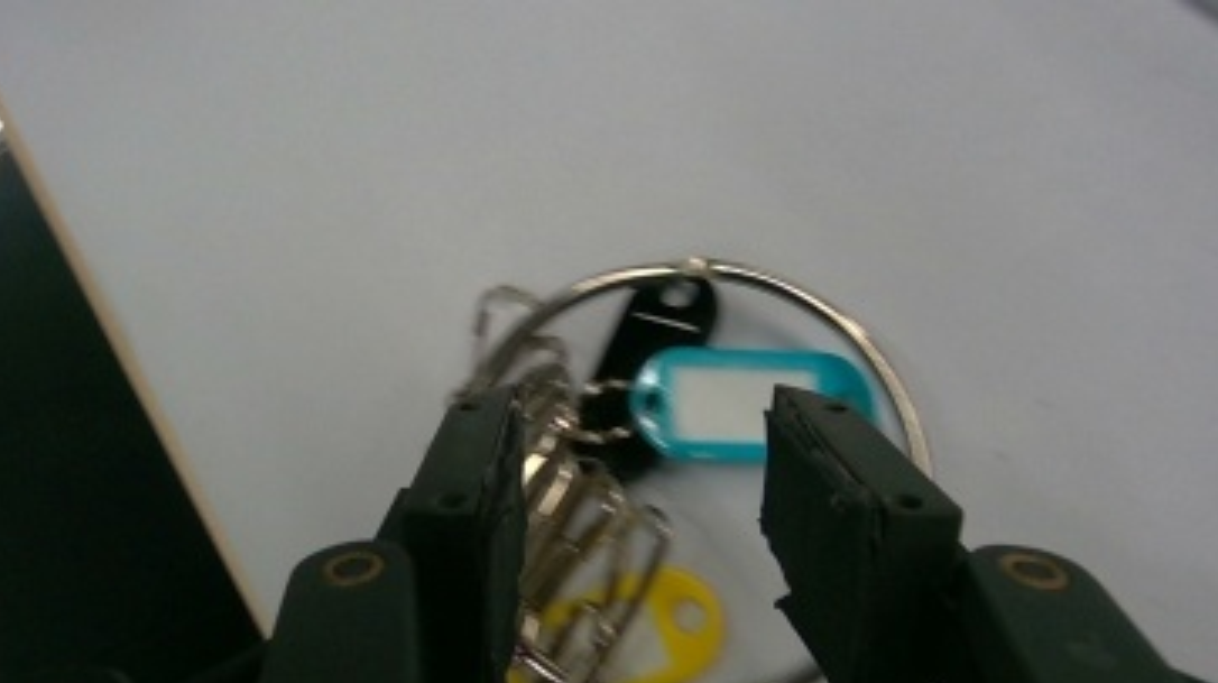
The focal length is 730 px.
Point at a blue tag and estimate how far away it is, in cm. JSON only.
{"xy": [701, 391], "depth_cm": 14.3}
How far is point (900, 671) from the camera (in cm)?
7.2
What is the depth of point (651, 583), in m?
0.14
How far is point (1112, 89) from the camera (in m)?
0.15
